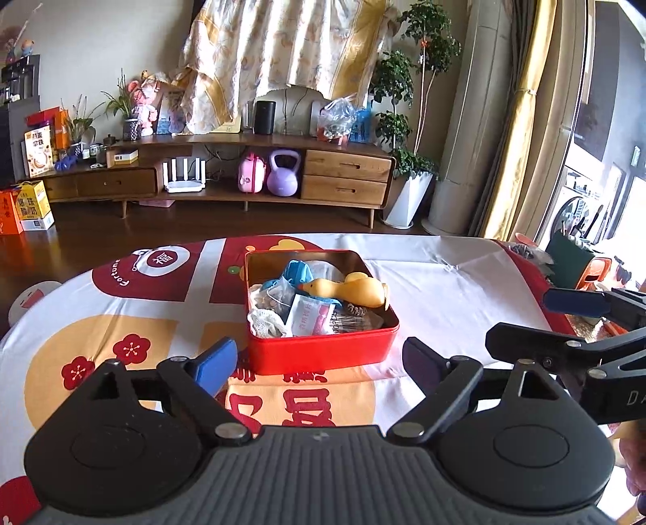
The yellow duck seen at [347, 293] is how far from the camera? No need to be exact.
It's 38 cm away.

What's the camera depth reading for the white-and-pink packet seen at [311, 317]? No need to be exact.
About 35 cm.

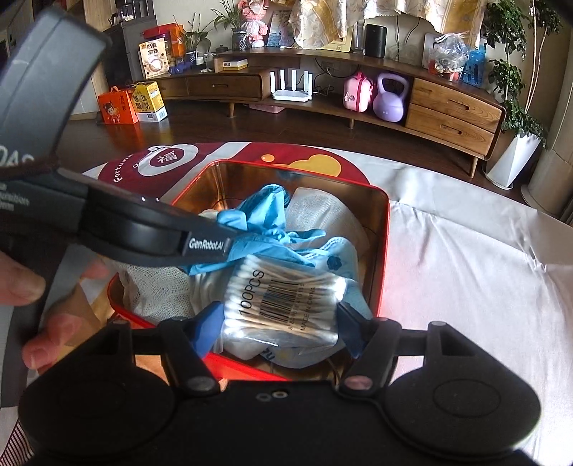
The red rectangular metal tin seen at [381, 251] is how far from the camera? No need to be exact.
It's 19 cm away.

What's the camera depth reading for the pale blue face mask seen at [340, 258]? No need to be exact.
About 19 cm.

